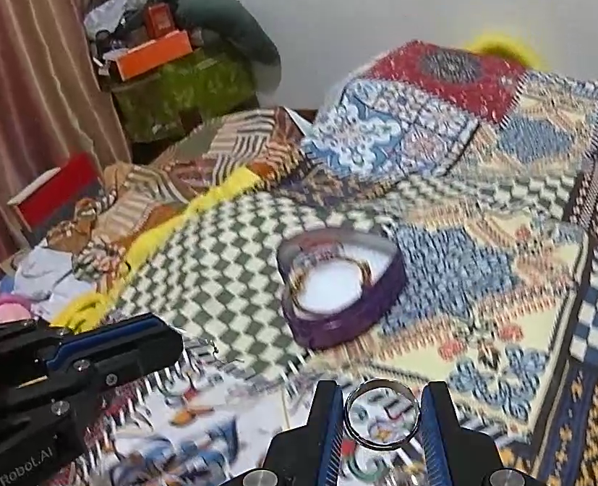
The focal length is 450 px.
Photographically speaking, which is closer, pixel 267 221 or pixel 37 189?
pixel 267 221

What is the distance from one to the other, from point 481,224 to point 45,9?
1.99m

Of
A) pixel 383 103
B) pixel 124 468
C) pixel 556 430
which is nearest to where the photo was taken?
pixel 556 430

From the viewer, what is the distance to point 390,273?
0.32 m

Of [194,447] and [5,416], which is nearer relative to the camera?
[5,416]

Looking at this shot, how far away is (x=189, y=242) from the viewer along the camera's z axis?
1.486ft

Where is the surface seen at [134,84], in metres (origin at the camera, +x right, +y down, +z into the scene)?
(-0.663, -0.623, 1.607)

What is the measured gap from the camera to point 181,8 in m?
1.48

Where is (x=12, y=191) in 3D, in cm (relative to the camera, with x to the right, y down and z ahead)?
(-119.3, -23.8, 156.8)

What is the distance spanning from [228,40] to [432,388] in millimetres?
1780

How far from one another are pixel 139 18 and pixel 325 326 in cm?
161.4

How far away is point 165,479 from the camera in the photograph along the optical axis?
20.9cm

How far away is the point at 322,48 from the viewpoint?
163.6 centimetres

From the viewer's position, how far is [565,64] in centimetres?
115.3

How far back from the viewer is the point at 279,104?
6.288 feet

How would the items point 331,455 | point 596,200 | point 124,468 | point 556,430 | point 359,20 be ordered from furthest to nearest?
point 359,20, point 596,200, point 124,468, point 556,430, point 331,455

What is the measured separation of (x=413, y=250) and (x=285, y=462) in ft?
0.99

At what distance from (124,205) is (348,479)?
92.8cm

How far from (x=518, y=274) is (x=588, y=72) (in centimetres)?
124.3

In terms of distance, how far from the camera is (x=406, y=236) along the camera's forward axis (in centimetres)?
37.6

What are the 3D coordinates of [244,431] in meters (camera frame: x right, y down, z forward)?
(-0.033, 0.105, 0.236)

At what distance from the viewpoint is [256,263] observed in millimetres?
409

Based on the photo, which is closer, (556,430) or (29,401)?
(29,401)
